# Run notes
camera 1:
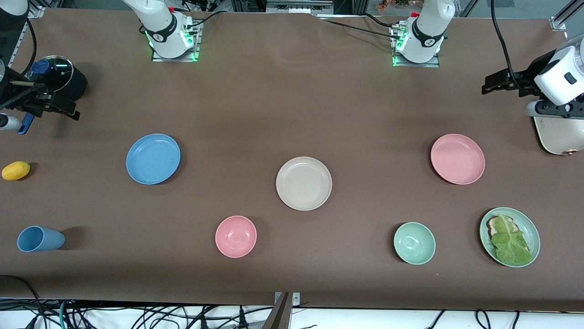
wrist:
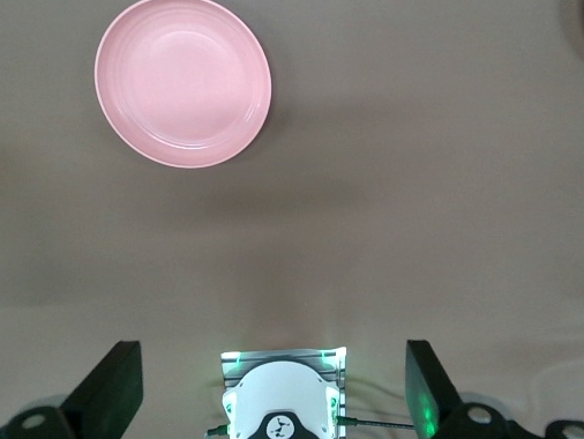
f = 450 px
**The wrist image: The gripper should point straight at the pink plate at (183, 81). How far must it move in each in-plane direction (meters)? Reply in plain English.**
Aligning the claw with the pink plate at (183, 81) in the gripper frame takes 0.132 m left and 0.147 m up.

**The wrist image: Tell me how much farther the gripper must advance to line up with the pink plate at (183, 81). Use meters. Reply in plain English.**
The gripper's remaining advance to be level with the pink plate at (183, 81) is 0.378 m.

